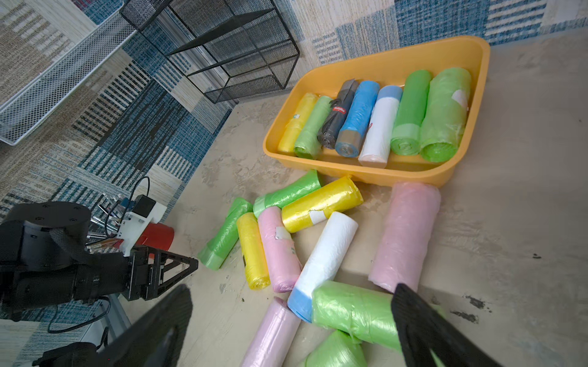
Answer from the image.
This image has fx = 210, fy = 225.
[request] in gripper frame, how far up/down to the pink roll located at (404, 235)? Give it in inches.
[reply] Move 3.1 inches down.
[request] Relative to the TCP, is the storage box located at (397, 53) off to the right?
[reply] yes
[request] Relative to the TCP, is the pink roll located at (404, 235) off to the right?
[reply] yes
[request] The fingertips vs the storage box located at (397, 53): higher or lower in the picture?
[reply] In the picture, the fingertips appear lower than the storage box located at (397, 53).
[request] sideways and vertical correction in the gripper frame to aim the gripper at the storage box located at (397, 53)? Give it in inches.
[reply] Move 7.6 inches right and 4.6 inches up.
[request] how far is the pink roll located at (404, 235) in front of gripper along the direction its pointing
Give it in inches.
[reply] Something like 5.4 inches.
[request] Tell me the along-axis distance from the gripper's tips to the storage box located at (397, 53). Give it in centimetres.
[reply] 37.6 centimetres forward.
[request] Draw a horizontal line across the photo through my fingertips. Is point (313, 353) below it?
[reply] Yes.
